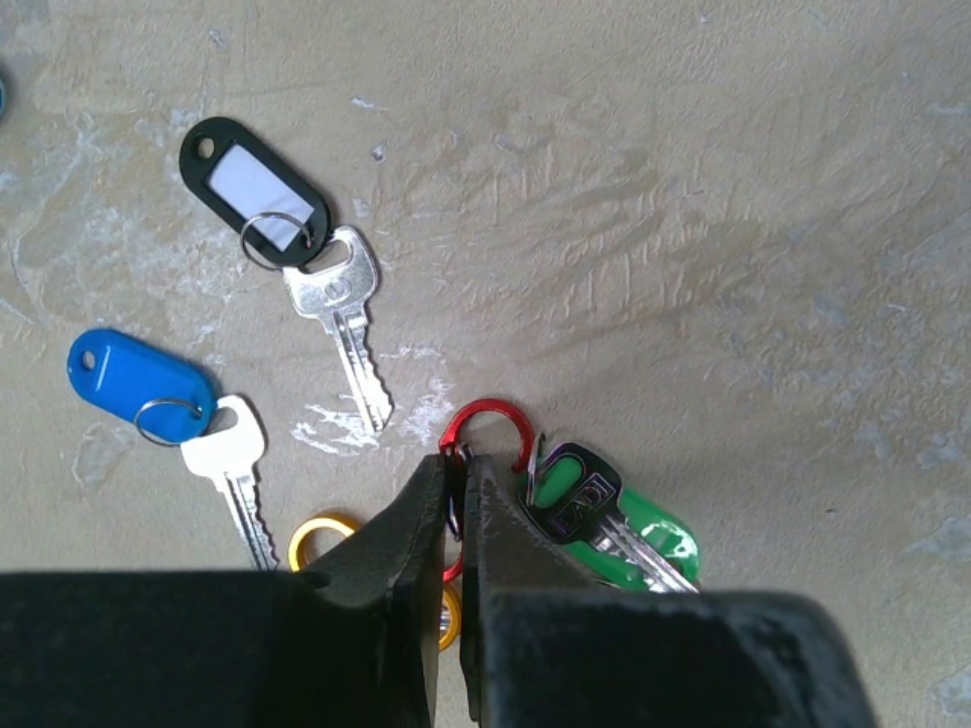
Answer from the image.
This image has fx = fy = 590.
If the green-tagged key at <574, 499> slid into the blue-tagged key at <126, 378>, which way would the blue-tagged key at <126, 378> get knocked from the camera's view, right or left?
a. left b. right
Answer: a. left
Counting the black white-labelled plastic tag at <231, 170> and the green-tagged key at <574, 499>, how many lie further right in the image than the green-tagged key at <574, 499>: one or none?
a. none b. one
Answer: a. none
Scrolling through this picture from its lower end, which of the green-tagged key at <574, 499> or the black white-labelled plastic tag at <231, 170> do you come across first?
a. the green-tagged key b. the black white-labelled plastic tag
Answer: a. the green-tagged key
Compared with the right side of the image, does the left side show more or less of the blue-tagged key at <126, 378>?
a. less b. more
Answer: b. more
